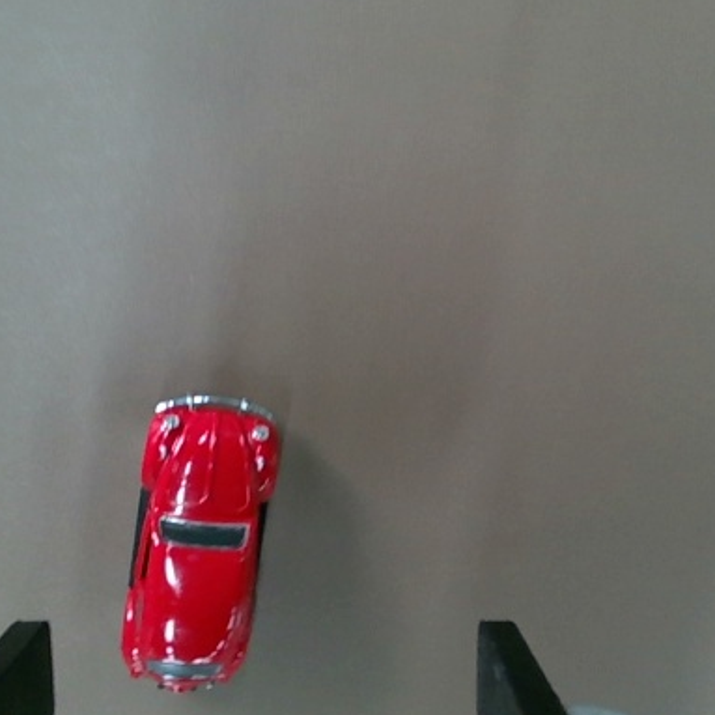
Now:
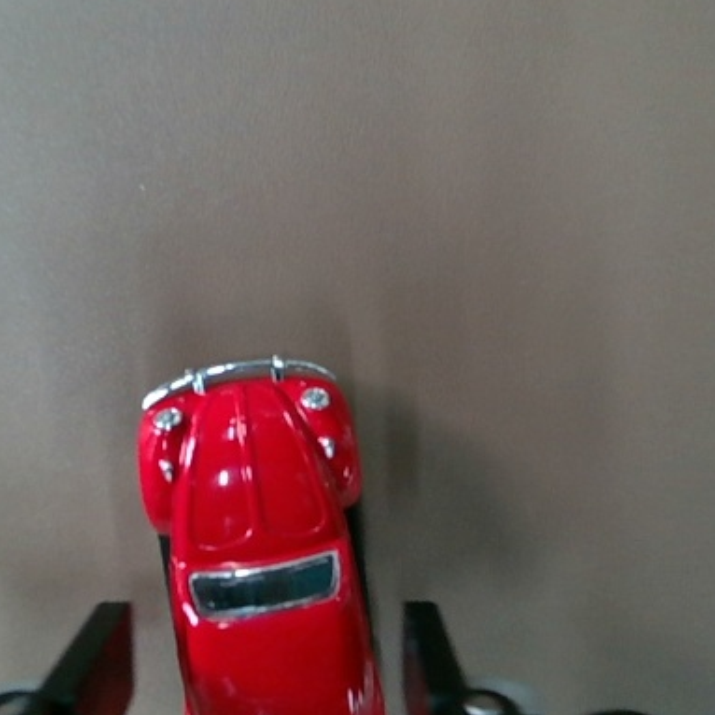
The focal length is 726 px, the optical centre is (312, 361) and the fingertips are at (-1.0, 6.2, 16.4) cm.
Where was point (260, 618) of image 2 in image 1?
[194, 551]
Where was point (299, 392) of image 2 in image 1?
[252, 426]
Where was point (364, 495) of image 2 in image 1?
[274, 497]
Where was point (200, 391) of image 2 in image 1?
[192, 410]
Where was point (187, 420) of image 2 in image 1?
[182, 426]
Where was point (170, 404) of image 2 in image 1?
[174, 413]
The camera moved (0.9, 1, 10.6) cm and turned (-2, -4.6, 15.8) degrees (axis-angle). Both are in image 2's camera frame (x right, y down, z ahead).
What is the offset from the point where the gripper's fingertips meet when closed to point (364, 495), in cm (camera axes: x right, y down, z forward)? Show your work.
In image 1: (274, 497)
Lens distortion: small, but the shift is too small to rely on once the turn is undone
Depth by eye: about 17.3 cm
Right of the camera = (x - centre x) * depth / focal length = (364 - 312) * 17.3 / 726 = 1.2 cm
Down from the camera = (y - centre y) * depth / focal length = (495 - 361) * 17.3 / 726 = 3.2 cm
From the fingertips = (right, down, depth) - fingertips = (1.2, 3.2, 17.3) - (-1.0, 6.2, 16.4) = (2.2, -3.0, 0.9) cm
Between the fingers? no
